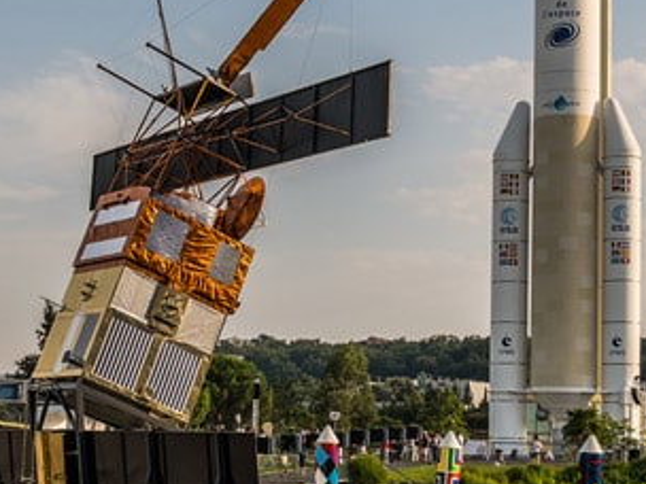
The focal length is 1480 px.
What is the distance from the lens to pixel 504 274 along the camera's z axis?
3080 inches

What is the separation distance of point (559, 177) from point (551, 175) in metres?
0.46

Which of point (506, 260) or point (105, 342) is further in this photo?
point (506, 260)

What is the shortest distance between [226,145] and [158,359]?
641 centimetres

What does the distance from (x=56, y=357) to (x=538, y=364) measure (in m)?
50.6

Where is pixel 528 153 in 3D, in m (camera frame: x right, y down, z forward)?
(11.02, -4.74, 79.48)

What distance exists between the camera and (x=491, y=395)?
7841 centimetres

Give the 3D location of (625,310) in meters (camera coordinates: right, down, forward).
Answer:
(15.58, 3.55, 76.01)

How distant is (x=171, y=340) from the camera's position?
103ft

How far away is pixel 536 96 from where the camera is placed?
78.7 meters

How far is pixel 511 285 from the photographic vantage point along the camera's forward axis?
256 feet

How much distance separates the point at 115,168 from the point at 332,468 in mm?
9965

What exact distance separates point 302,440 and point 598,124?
76.3ft

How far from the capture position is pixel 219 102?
35707mm

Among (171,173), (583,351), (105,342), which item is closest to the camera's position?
(105,342)

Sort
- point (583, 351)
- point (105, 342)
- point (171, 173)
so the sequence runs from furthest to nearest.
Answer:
point (583, 351), point (171, 173), point (105, 342)

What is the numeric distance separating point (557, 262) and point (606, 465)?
15.4 m

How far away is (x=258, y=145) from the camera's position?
115 ft

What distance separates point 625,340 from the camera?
76.1 m

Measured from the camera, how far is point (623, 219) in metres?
76.5

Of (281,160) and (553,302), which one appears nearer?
(281,160)

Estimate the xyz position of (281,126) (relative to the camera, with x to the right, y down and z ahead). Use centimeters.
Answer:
(-96, -269, 3443)

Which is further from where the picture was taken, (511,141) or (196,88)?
(511,141)
